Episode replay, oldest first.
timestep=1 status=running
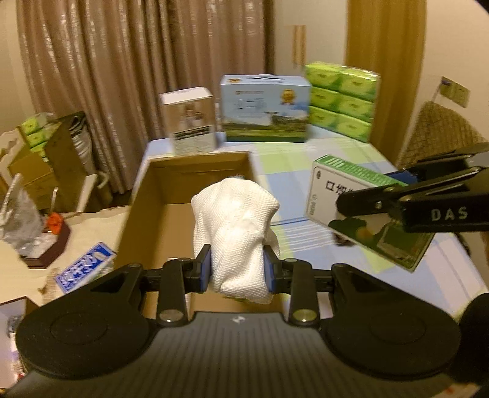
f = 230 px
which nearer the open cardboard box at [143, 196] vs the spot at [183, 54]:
The open cardboard box at [143, 196]
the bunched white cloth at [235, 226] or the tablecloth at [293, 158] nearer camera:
The bunched white cloth
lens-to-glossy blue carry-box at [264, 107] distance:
668 mm
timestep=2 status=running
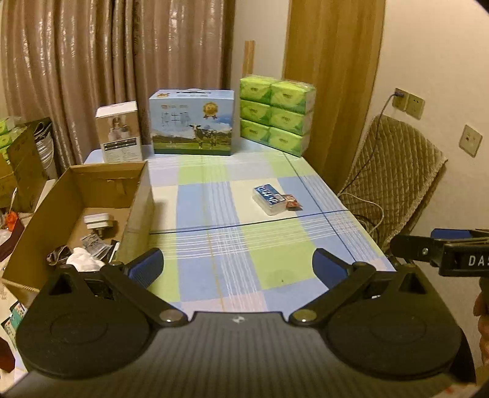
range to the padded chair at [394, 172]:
802 mm
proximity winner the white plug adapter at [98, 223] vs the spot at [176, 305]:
The spot at [176, 305]
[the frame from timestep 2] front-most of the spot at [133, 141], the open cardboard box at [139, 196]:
The open cardboard box at [139, 196]
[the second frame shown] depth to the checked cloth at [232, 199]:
597 mm
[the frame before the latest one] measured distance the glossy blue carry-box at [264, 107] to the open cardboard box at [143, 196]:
458 mm
